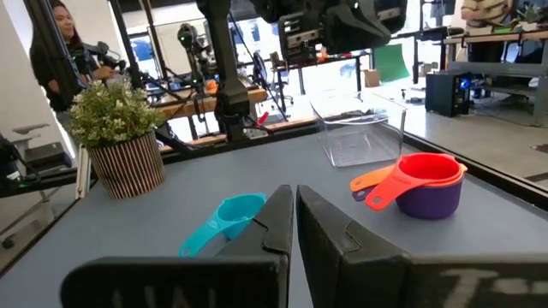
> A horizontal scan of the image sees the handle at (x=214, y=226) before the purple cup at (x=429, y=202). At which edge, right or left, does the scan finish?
right
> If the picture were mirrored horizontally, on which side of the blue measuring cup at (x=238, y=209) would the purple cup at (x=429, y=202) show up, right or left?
left
